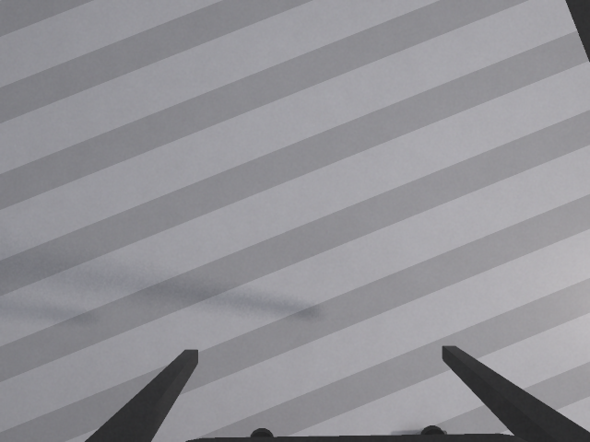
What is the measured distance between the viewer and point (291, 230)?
179mm

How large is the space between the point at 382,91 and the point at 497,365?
148 mm

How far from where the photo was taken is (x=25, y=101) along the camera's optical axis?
177 millimetres

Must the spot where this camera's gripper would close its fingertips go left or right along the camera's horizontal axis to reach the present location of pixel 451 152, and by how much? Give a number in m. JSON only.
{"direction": "right", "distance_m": 0.067}

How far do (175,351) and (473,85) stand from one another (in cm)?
19.8

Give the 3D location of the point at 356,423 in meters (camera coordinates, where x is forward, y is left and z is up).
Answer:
(0.180, -0.030, -0.100)

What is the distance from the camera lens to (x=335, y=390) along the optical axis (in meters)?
0.18

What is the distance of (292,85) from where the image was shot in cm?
17.9

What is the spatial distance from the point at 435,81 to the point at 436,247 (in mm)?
82

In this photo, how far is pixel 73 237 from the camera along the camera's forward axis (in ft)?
0.58

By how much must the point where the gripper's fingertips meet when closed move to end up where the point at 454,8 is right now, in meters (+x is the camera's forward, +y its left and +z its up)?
(0.030, -0.068, 0.160)

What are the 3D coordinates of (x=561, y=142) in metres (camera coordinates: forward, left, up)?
(0.181, -0.133, 0.039)

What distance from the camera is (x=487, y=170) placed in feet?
0.59

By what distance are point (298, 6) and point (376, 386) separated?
0.629 ft

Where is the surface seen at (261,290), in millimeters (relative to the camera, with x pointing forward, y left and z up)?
(179, 17, -34)

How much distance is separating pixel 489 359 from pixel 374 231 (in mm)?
86

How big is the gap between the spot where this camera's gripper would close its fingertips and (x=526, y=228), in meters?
0.12

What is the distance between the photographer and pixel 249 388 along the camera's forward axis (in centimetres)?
17.9

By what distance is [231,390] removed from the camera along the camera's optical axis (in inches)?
7.06

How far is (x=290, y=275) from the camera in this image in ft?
0.59

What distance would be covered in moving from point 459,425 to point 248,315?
0.390 ft
